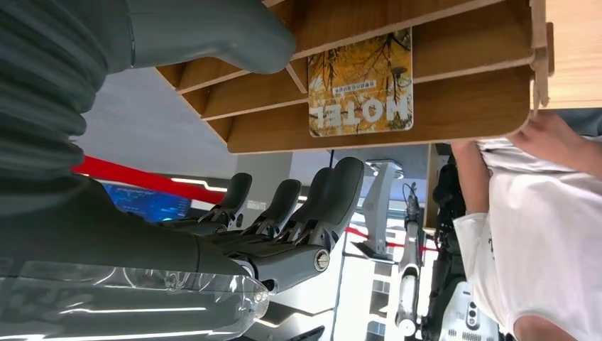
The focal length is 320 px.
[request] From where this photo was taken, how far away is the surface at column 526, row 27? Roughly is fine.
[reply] 12 cm.
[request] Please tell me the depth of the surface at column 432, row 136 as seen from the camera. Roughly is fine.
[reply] 16 cm.
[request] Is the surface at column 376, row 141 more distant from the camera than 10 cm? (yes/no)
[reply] Yes.
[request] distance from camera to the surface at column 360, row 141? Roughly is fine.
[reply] 18 cm.
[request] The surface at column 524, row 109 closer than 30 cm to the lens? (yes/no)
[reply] Yes.
